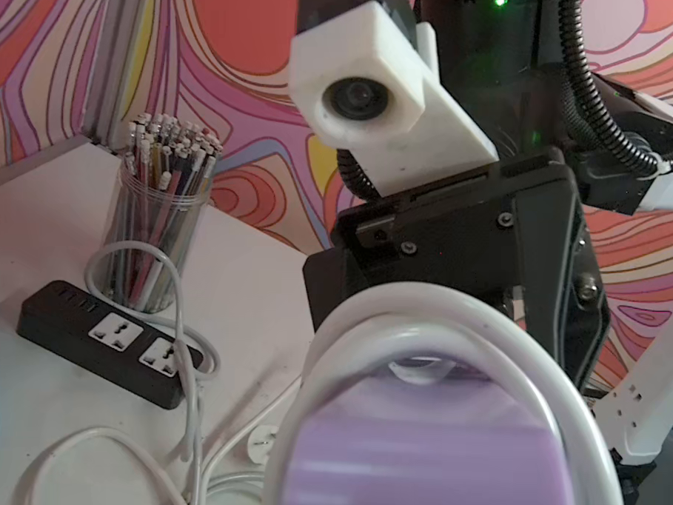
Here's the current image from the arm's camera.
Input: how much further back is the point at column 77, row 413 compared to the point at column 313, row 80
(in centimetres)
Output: Depth difference is 34.1 cm.
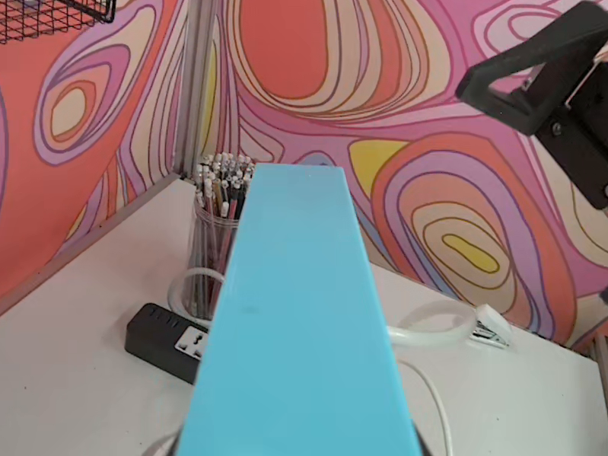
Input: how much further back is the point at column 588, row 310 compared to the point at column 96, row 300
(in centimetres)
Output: Depth difference is 14.4 cm.
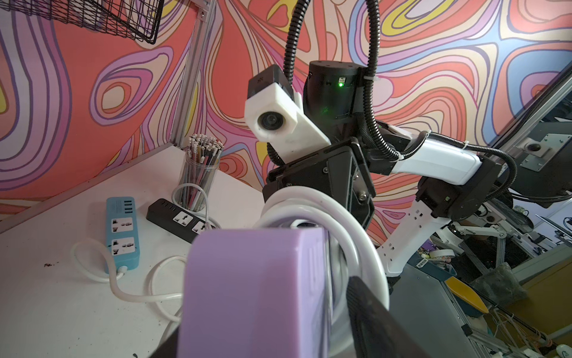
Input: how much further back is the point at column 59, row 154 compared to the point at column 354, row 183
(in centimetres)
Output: Depth difference is 24.4 cm.
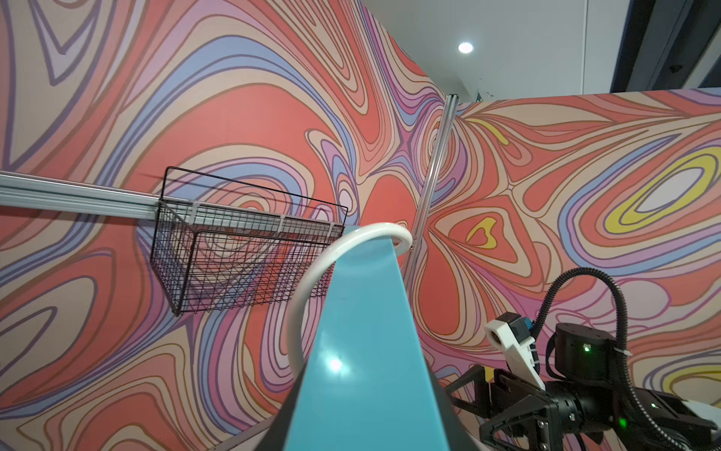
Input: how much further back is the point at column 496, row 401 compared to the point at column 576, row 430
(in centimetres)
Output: Depth difference is 5.7 cm.
